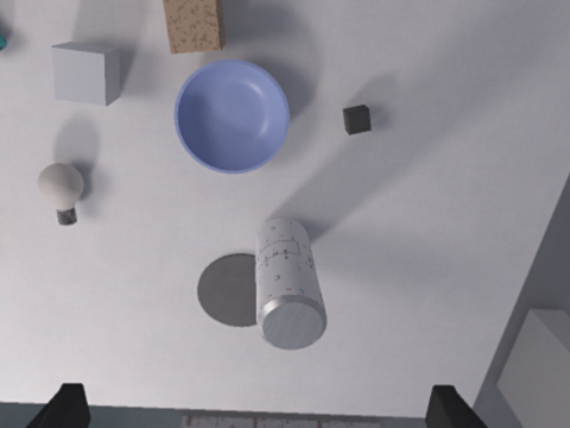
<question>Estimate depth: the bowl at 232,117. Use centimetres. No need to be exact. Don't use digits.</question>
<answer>thirty-eight centimetres</answer>
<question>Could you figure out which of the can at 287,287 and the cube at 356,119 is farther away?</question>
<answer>the cube</answer>
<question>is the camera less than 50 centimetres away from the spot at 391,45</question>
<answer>yes</answer>
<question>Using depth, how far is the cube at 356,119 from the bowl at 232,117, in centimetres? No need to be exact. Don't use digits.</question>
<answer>eleven centimetres</answer>
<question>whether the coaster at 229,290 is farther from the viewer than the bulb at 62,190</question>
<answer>yes</answer>
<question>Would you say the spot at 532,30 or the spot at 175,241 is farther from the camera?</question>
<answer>the spot at 175,241</answer>
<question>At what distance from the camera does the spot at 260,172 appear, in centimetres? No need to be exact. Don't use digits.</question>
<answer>forty-one centimetres</answer>
